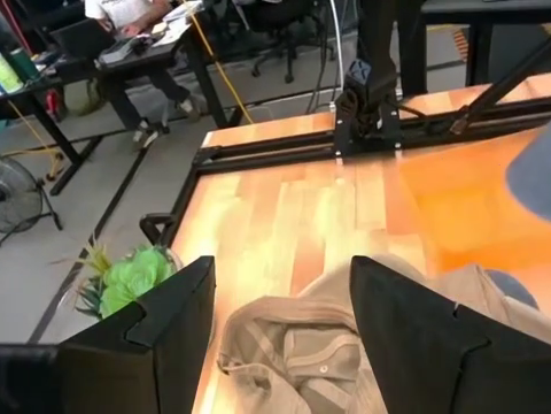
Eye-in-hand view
Give me the range from the camera to the tan hat located at (307, 344). Answer in mm.
443 millimetres from the camera.
Report the depth value at the surface at (44, 140). Answer in mm.
The camera is 3440 millimetres from the surface at (44, 140).
Can you tell how far the surface at (144, 280) is from the camera? Answer in mm.
The depth is 434 millimetres.
depth from camera for the surface at (70, 228)
Answer in mm.
About 2373 millimetres.
What depth does the camera see the surface at (217, 322) at? Answer in mm.
About 546 millimetres from the camera.
The surface at (134, 204) vs the surface at (12, 367): how much deeper into the scene is the first? Answer in mm.
Close to 2338 millimetres.
What is the depth value of the surface at (405, 309)? Answer in mm.
I'd estimate 74 millimetres.
If you stretched a string from the tan hat located at (307, 344) straight to the surface at (405, 309), how long would it be? Answer in mm.
I'd say 396 millimetres.
